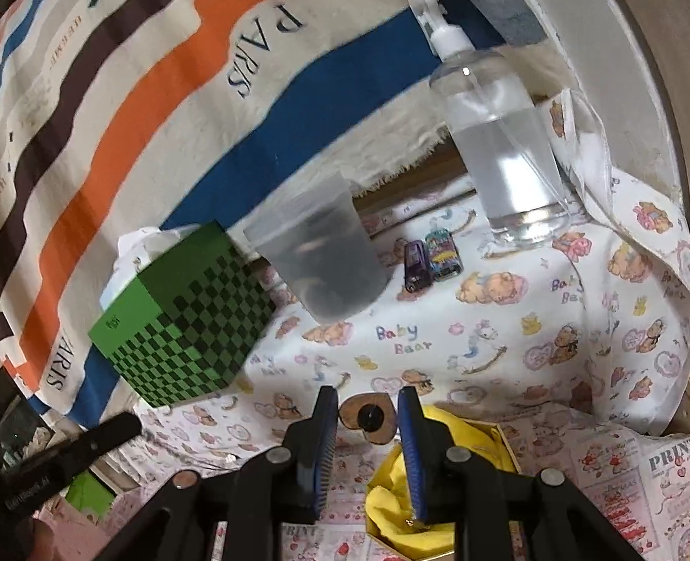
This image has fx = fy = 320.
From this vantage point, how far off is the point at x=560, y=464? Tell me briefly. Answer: Around 17.0 centimeters.
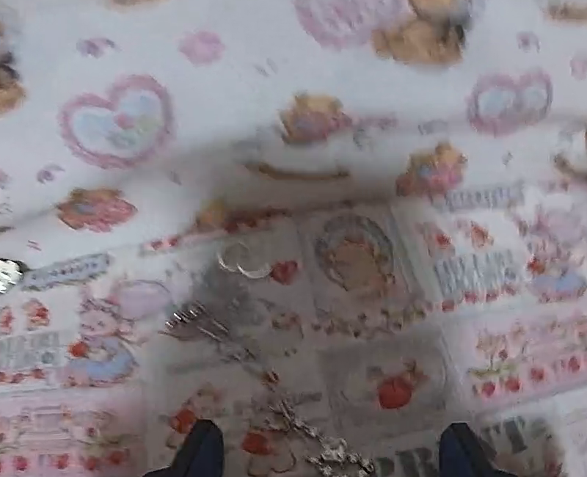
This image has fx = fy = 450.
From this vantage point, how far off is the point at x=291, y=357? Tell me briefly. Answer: Around 14.1 centimeters.
